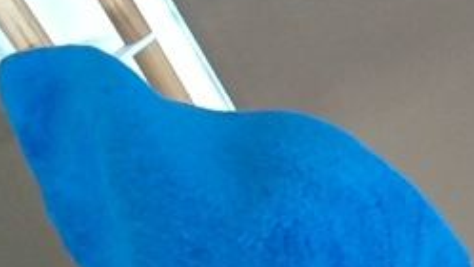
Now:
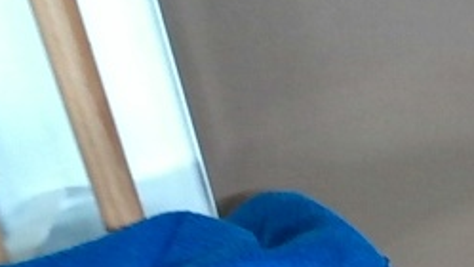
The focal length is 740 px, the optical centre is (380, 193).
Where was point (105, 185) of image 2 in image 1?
out of view
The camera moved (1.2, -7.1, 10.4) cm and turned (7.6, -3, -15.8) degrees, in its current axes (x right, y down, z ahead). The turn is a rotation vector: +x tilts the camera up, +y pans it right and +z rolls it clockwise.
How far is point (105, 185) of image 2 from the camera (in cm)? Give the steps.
Same point in image 1: out of view, so can't triangulate
Depth by eye ≈ 26.0 cm
